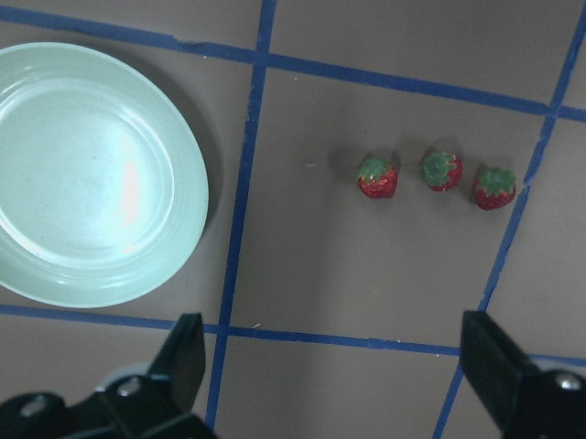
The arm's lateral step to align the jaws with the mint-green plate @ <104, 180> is 17 centimetres left.
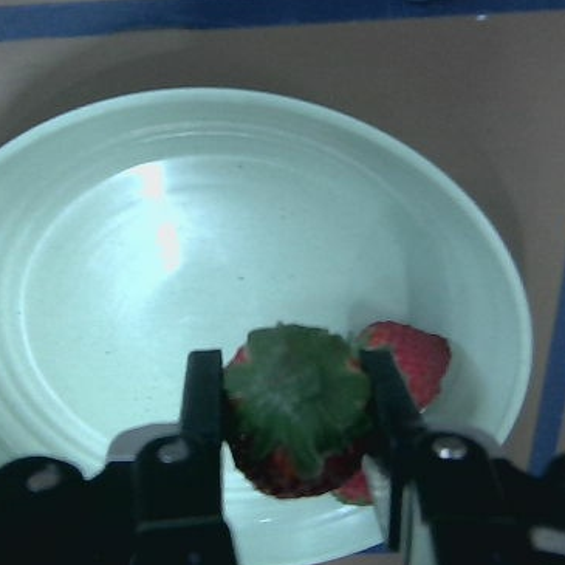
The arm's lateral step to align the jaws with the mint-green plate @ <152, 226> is 4 centimetres left.
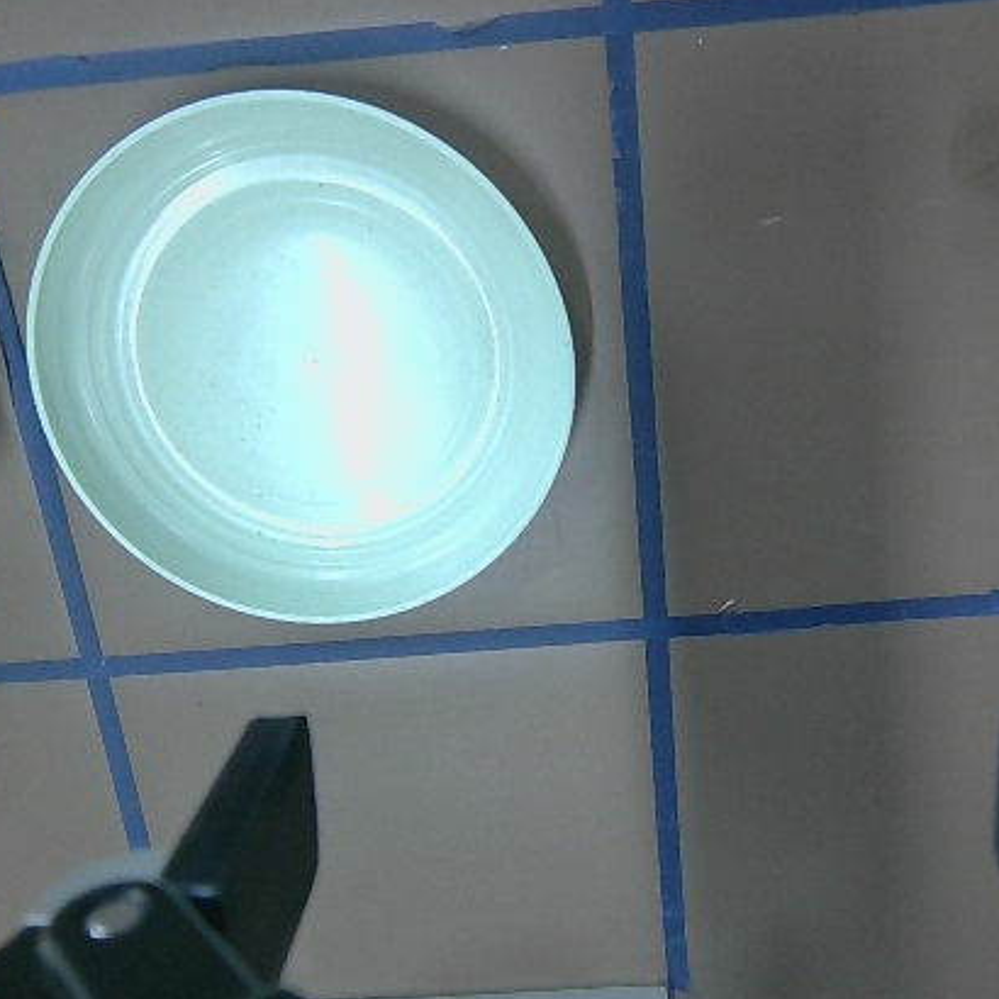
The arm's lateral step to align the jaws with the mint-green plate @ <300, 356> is 12 centimetres left.
